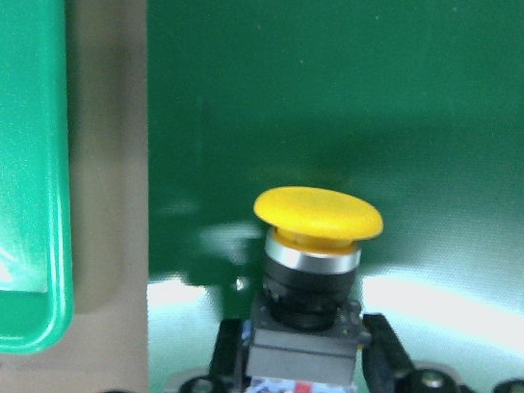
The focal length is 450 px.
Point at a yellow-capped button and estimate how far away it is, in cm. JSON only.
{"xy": [315, 218], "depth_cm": 13.3}
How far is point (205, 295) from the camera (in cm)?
16.6
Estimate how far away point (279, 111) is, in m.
0.153
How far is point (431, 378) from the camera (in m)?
0.110
